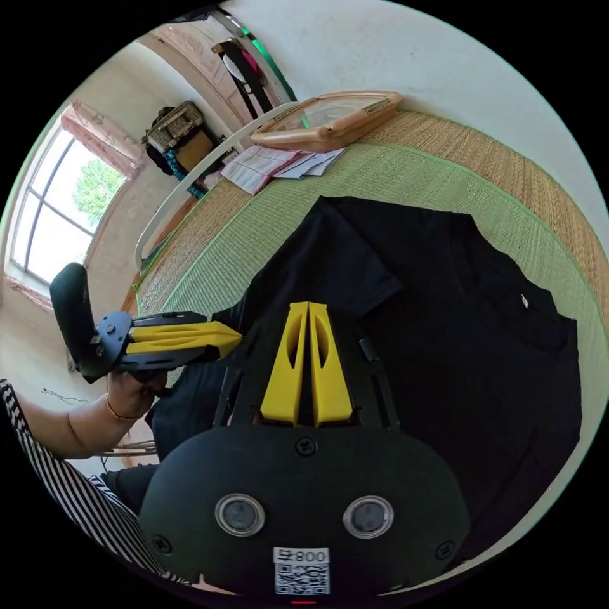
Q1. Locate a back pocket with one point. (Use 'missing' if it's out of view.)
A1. missing

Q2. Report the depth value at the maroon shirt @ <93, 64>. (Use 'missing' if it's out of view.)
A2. missing

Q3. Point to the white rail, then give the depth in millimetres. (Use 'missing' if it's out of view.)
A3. <190, 179>, 460 mm

